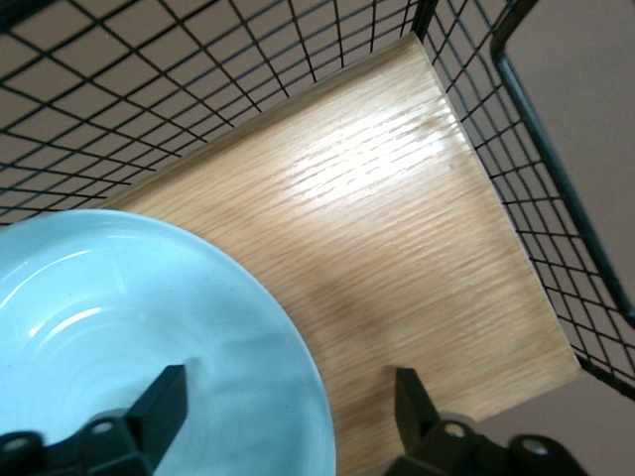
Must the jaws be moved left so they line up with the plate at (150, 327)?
yes

